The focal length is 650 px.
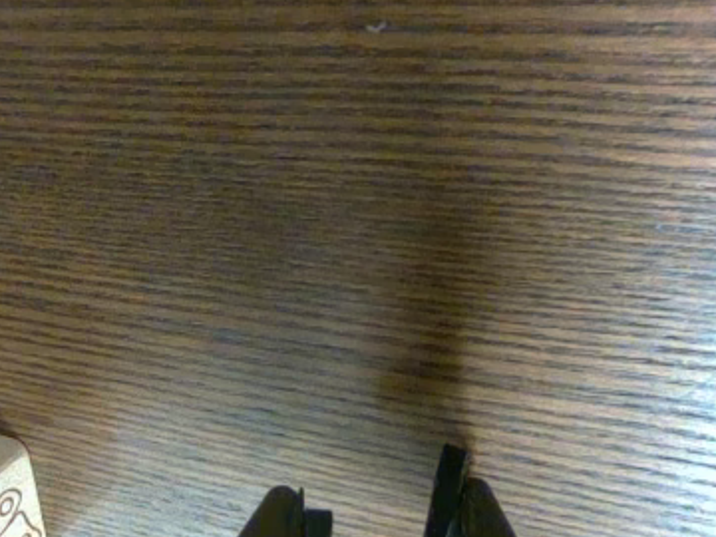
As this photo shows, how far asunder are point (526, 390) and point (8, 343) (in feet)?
0.31

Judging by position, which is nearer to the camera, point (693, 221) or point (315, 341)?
point (693, 221)

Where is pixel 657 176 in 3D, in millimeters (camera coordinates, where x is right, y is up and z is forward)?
(35, 11, 77)

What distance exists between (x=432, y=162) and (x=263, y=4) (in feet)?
0.10

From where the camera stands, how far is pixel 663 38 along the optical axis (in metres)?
0.07

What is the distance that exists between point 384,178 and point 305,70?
17 mm

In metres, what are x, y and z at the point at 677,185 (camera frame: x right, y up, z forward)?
(0.037, 0.010, 0.076)

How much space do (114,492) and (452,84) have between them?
0.331 ft

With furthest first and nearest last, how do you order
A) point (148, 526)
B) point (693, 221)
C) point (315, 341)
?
1. point (148, 526)
2. point (315, 341)
3. point (693, 221)

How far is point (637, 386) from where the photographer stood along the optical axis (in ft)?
0.28

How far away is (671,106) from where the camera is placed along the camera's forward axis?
0.242 feet

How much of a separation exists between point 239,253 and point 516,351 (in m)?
0.04

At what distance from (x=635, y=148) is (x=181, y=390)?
7.9 centimetres

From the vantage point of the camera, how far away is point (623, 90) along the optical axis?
7.4cm

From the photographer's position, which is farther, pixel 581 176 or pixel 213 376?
pixel 213 376

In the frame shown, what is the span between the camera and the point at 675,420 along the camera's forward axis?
0.09 m

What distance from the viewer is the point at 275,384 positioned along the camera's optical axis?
0.341 feet

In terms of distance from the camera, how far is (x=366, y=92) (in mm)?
83

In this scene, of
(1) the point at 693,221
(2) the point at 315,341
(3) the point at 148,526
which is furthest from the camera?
(3) the point at 148,526

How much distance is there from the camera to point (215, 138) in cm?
9.1

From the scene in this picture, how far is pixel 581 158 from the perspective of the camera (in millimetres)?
78

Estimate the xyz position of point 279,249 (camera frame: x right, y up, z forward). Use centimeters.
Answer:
(-1.2, 0.3, 9.5)
